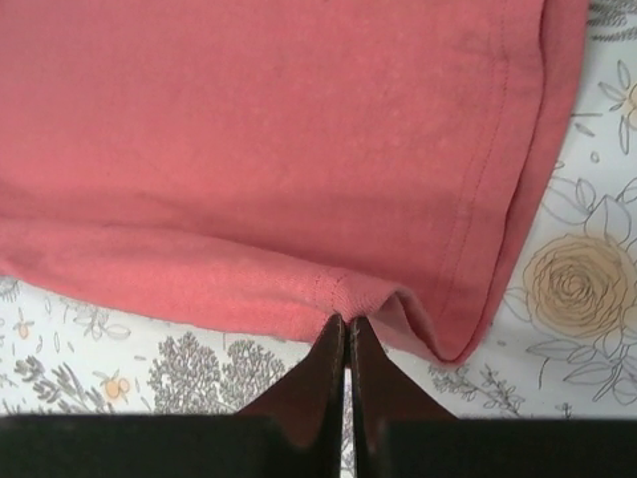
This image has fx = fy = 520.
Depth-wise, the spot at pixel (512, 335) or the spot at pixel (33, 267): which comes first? the spot at pixel (512, 335)
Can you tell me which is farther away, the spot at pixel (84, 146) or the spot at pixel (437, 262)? the spot at pixel (84, 146)
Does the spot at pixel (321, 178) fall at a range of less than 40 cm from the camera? yep
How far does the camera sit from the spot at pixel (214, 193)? approximately 27.1 cm
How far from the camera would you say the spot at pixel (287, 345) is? approximately 25.5 cm
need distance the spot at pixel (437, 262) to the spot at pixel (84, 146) approximately 22.3 cm
